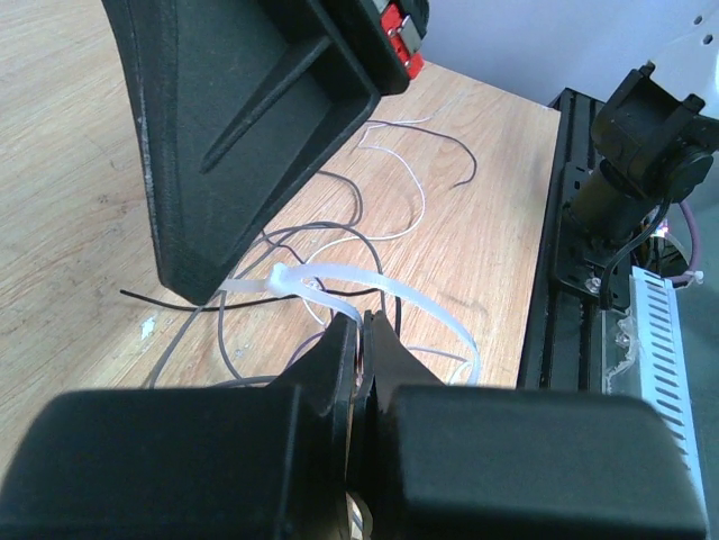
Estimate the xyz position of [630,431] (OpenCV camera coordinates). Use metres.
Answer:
(0.020, 0.012, 0.032)

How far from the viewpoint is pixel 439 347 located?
0.325 metres

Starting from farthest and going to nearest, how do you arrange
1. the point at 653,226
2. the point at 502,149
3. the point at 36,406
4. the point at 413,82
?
the point at 413,82 > the point at 502,149 > the point at 653,226 > the point at 36,406

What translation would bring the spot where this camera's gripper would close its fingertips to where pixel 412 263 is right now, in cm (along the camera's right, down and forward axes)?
(5.1, -2.4, 22.3)

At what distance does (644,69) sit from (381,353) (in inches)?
14.13

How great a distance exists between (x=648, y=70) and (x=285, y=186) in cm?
33.9

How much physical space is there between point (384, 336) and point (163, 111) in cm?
7.6

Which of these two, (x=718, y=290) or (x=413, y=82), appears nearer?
(x=718, y=290)

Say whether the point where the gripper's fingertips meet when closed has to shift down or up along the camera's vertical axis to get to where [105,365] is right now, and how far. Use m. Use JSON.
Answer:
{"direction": "down", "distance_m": 0.040}

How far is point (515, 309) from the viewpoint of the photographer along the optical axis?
0.363m

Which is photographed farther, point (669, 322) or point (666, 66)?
point (669, 322)

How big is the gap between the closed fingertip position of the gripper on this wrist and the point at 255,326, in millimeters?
171

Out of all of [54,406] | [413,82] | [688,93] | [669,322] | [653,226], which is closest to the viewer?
[54,406]

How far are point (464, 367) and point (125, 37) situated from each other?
280 mm

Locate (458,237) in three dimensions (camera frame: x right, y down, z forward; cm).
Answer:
(9.1, -3.1, 40.5)

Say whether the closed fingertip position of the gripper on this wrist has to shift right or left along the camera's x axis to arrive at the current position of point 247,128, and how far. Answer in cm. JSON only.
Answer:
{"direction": "left", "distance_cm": 2.3}

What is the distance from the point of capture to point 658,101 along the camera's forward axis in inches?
12.90

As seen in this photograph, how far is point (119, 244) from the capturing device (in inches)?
12.87

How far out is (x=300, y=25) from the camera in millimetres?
115

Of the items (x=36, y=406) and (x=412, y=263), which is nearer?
(x=36, y=406)

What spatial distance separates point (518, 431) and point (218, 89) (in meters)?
0.108

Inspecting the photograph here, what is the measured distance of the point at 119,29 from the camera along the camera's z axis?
0.359 feet

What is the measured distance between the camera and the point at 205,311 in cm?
30.6

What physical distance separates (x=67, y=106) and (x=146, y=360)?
0.293 m

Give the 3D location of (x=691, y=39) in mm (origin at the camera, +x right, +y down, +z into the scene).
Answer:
(232, -161, 305)

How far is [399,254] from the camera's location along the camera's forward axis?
0.377 meters

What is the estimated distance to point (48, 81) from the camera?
1.420 ft
